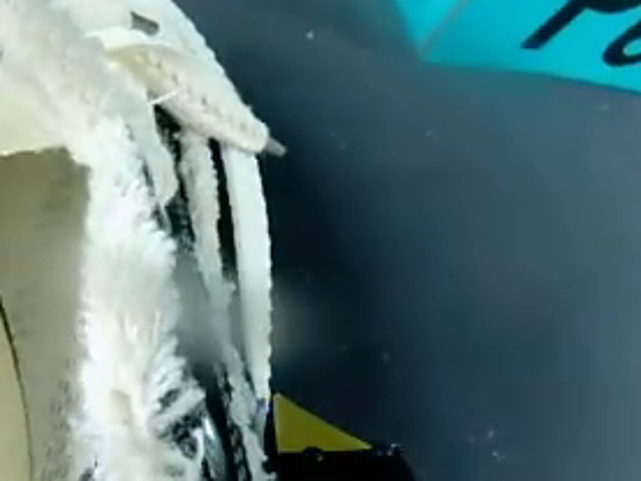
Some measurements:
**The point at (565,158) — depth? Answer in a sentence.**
The camera's distance to the point at (565,158) comes out to 24.4 centimeters.

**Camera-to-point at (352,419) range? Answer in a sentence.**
From the lens, the point at (352,419) is about 17.9 centimeters away.

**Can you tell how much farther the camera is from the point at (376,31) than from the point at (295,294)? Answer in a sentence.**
Along the viewing axis, the point at (376,31) lies beyond the point at (295,294) by 4.2 centimeters.

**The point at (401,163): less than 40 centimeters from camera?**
Yes.

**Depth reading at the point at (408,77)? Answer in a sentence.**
The estimated depth of the point at (408,77) from the camera is 22.5 centimeters.

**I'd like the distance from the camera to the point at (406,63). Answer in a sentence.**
In camera coordinates, the point at (406,63) has a depth of 22.7 centimeters.

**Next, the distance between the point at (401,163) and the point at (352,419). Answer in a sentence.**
distance from the point at (401,163) to the point at (352,419) is roughly 10.9 centimeters

